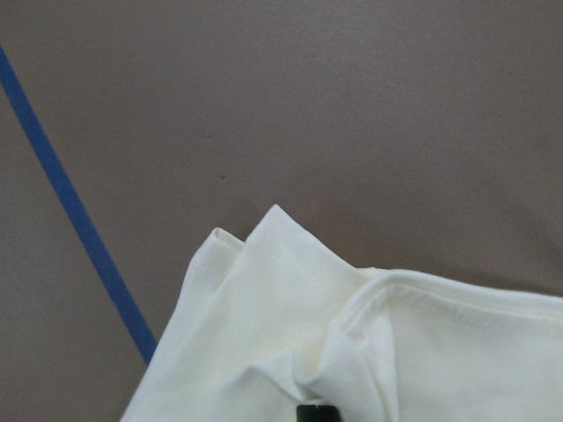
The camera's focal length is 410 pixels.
Question: Is it more than 10 centimetres from the camera to pixel x=49, y=92? Write 1 for yes and 0 for no.
Answer: 1

Question: Report the depth value at pixel x=91, y=407. Roughly is fine. Write numbers in words.
Answer: twenty centimetres

Question: Which is farther from the spot the photo was taken from, pixel x=156, y=387 or pixel x=98, y=68?
Answer: pixel x=98, y=68

Question: What depth would a depth sensor at the camera report for pixel x=471, y=295? Roughly is fine. Write numbers in words.
Answer: sixteen centimetres

Question: distance from camera to pixel x=253, y=88? Roughly is fine. Write numbers in words.
Answer: twenty centimetres

